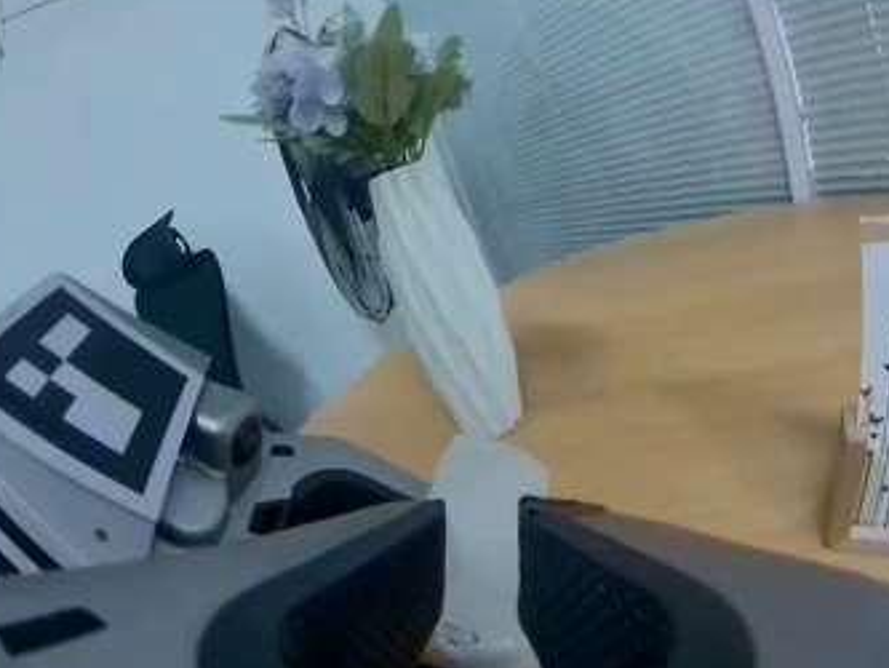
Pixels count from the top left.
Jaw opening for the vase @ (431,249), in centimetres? 6.8 cm
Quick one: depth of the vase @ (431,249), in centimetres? Looks like 25.7 cm.
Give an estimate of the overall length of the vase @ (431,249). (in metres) around 0.207 m
